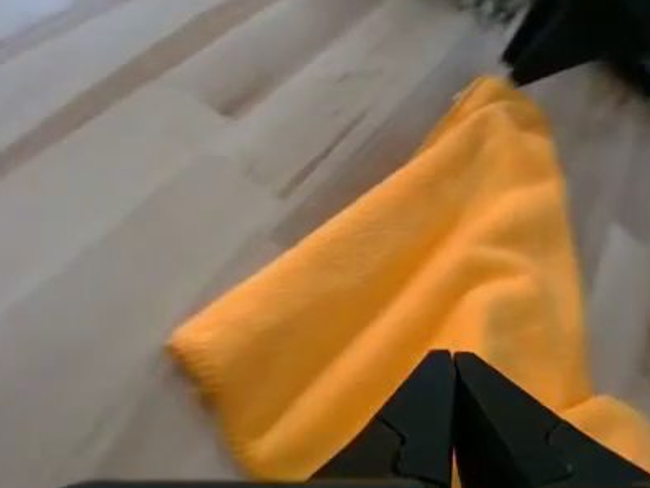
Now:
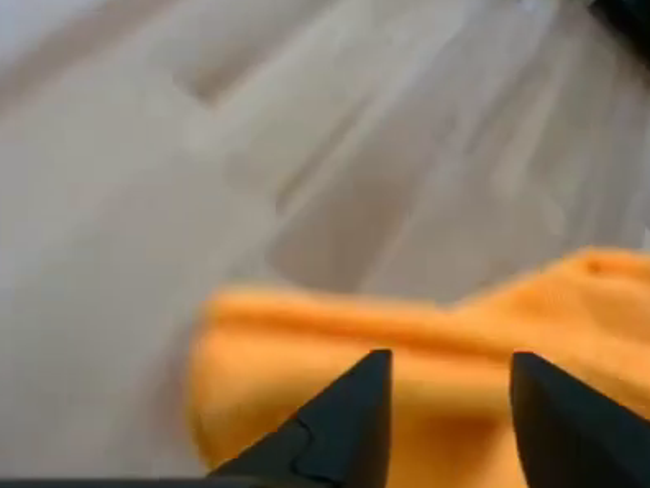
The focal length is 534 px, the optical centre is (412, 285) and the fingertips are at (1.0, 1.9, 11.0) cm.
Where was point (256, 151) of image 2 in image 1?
[268, 155]
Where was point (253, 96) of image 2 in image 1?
[266, 113]
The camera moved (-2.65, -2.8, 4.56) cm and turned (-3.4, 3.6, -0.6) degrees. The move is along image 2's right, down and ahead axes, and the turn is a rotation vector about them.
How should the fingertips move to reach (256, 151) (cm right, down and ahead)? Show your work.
Match in image 1: (268, 155)
Lens distortion: small
Without the rotation = (268, 155) rotated by (3.4, -3.6, 0.6) degrees = (230, 116)
Disparity in y = 116 - 151 = -35 px
Pixels from centre = 116 - 285 = -169 px
Depth = (focal length · move down - pixels from centre · move ahead) / disparity = (534 · (-2.8) - (-169) · 4.56) / (-35) = (-1495.2 - (-770.64)) / (-35) = -724.56 / (-35) = 20.7 cm
Right of the camera = (x - centre x) · depth / focal length = (256 - 412) · 20.7 / 534 = -6.0 cm
Down from the camera = (y - centre y) · depth / focal length = (151 - 285) · 20.7 / 534 = -5.2 cm
Offset = (right, down, depth) - fingertips = (-6.0, -5.2, 20.7) - (1.0, 1.9, 11.0) = (-7.0, -7.1, 9.7) cm
Is that point where the fingertips would close? no
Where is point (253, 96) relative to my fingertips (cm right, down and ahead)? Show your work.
Match in image 1: (266, 113)
Lens distortion: small
Without the rotation = (266, 113) rotated by (3.4, -3.6, 0.6) degrees = (228, 72)
Disparity in x = 228 - 253 = -25 px
Pixels from centre = 228 - 412 = -184 px
Depth = (focal length · move right - pixels from centre · move ahead) / disparity = (534 · (-2.65) - (-184) · 4.56) / (-25) = (-1415.1 - (-839.04)) / (-25) = -576.06 / (-25) = 23.0 cm
Right of the camera = (x - centre x) · depth / focal length = (253 - 412) · 23.0 / 534 = -6.8 cm
Down from the camera = (y - centre y) · depth / focal length = (96 - 285) · 23.0 / 534 = -8.1 cm
Offset = (right, down, depth) - fingertips = (-6.8, -8.1, 23.0) - (1.0, 1.9, 11.0) = (-7.8, -10.0, 12.0) cm
Is that point where the fingertips would close? no
